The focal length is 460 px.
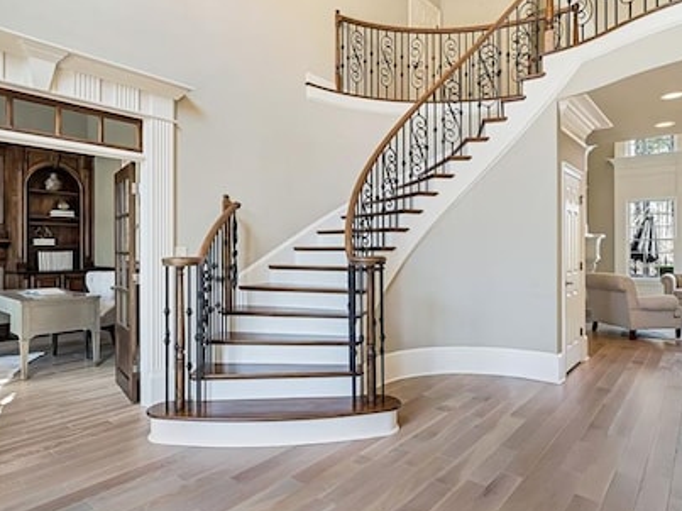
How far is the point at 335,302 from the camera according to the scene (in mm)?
4120

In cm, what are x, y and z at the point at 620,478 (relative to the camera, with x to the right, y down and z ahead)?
(155, 124, 259)

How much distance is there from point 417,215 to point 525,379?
1.92 meters

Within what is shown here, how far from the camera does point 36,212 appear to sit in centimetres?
730

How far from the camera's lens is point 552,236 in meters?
4.43

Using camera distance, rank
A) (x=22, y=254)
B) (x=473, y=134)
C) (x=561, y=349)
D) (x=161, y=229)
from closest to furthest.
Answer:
(x=161, y=229)
(x=561, y=349)
(x=473, y=134)
(x=22, y=254)

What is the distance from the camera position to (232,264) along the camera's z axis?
4.29m

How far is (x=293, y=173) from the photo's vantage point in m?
4.92

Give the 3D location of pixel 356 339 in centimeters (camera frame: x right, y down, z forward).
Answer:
(12, 63, 350)

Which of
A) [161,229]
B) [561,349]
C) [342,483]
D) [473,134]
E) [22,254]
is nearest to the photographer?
[342,483]

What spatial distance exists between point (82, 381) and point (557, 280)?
4767 mm

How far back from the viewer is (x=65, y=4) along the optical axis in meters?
3.18

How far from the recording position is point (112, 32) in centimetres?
342

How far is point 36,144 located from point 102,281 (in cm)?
330

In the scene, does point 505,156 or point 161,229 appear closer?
point 161,229

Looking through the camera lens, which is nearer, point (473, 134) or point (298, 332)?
point (298, 332)

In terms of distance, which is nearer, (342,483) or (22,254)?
(342,483)

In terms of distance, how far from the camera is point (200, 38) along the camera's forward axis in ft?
13.1

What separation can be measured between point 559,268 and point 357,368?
234 centimetres

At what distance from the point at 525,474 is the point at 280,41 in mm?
4465

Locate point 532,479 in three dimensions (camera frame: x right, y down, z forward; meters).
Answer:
(1.06, 1.24, 2.57)

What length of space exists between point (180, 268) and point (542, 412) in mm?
2956

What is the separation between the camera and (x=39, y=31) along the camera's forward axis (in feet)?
10.0
